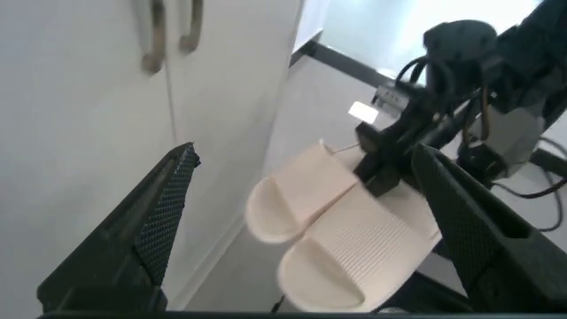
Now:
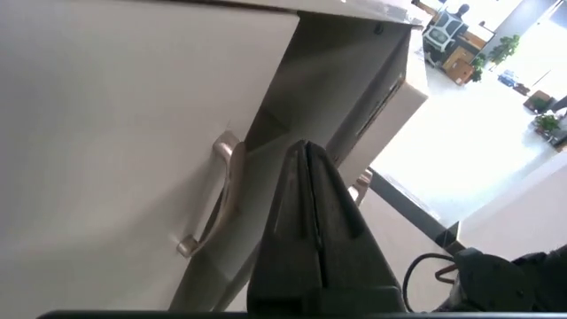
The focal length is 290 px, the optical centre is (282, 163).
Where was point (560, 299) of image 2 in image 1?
[531, 56]
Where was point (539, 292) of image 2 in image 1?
[511, 56]
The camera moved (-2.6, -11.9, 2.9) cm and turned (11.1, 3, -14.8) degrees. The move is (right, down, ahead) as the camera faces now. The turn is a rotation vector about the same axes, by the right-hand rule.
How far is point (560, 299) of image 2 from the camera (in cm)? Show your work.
In image 1: (531, 56)
Lens distortion: small
With the camera's turn undone = (531, 56) rotated by (-11.1, -3, 14.8) degrees = (510, 178)
Disparity in y = 178 - 299 = -121 px
Pixels from centre = 178 - 163 = 15 px
Depth = (focal length × move down - pixels from centre × move ahead) / disparity = (290 × (-11.9) - 15 × 2.9) / (-121) = (-3451 - 43.5) / (-121) = -3494.5 / (-121) = 28.9 cm
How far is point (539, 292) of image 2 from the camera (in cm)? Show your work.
In image 1: (511, 56)
Lens distortion: small
With the camera's turn undone = (511, 56) rotated by (-11.1, -3, 14.8) degrees = (492, 173)
Disparity in y = 173 - 292 = -119 px
Pixels from centre = 173 - 163 = 10 px
Depth = (focal length × move down - pixels from centre × move ahead) / disparity = (290 × (-11.9) - 10 × 2.9) / (-119) = (-3451 - 29) / (-119) = -3480 / (-119) = 29.2 cm
